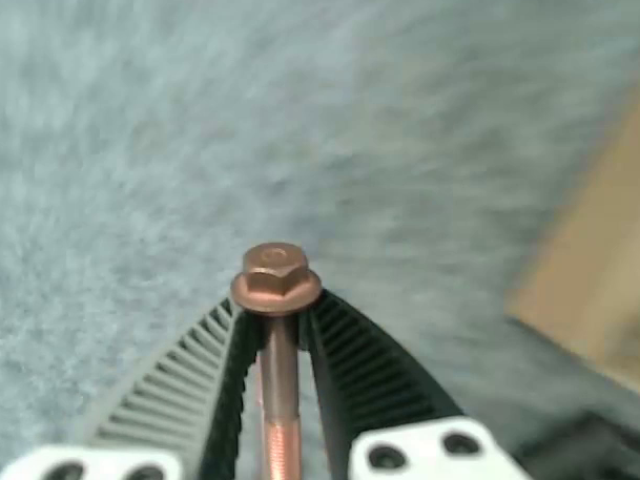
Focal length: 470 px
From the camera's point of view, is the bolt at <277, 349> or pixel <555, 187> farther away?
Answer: pixel <555, 187>
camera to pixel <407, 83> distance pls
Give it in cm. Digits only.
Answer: 14.1
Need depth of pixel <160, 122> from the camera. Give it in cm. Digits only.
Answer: 14.1
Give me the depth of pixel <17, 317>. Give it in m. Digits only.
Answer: 0.156
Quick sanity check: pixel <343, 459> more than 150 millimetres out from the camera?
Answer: nope
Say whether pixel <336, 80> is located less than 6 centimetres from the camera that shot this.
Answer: nope
